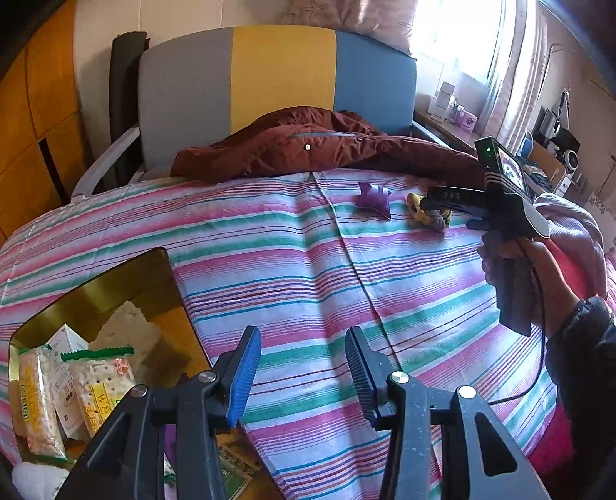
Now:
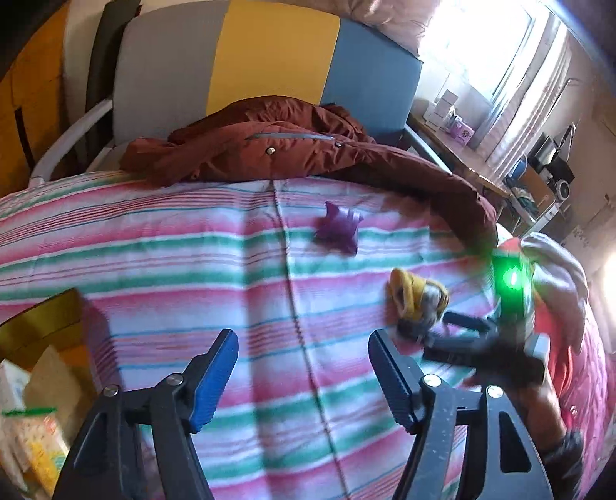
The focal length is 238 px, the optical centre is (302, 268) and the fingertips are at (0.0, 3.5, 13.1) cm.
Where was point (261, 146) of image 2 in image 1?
[299, 144]
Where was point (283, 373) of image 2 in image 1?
[349, 307]
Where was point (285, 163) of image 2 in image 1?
[320, 156]
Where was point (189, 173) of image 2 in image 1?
[242, 169]
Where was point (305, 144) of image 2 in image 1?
[333, 141]
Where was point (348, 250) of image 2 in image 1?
[383, 217]
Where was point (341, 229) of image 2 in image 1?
[375, 200]
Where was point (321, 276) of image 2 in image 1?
[366, 235]
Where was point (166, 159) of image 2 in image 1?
[222, 158]
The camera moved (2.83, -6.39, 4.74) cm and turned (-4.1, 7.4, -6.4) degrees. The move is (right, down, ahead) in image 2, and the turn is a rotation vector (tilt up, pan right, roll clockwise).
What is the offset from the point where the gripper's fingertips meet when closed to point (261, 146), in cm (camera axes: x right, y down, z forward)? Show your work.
In image 1: (299, 144)
Lens distortion: too large to triangulate
Estimated depth ≈ 26.4 cm
Right of the camera ≈ -5.1 cm
Down from the camera ≈ -15.2 cm
From the fingertips = (right, down, depth) − fingertips = (-5.1, -15.2, 26.4) − (0.0, 3.5, 13.1) = (-5.1, -18.7, 13.3) cm
Between the fingers? no
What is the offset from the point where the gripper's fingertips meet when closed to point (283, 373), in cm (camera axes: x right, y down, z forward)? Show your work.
In image 1: (349, 307)
Lens distortion: too large to triangulate
Estimated depth ≈ 18.6 cm
Right of the camera ≈ -1.6 cm
Down from the camera ≈ 8.8 cm
From the fingertips = (right, down, depth) − fingertips = (-1.6, 8.8, 18.6) − (0.0, 3.5, 13.1) = (-1.6, 5.3, 5.5) cm
Between the fingers? no
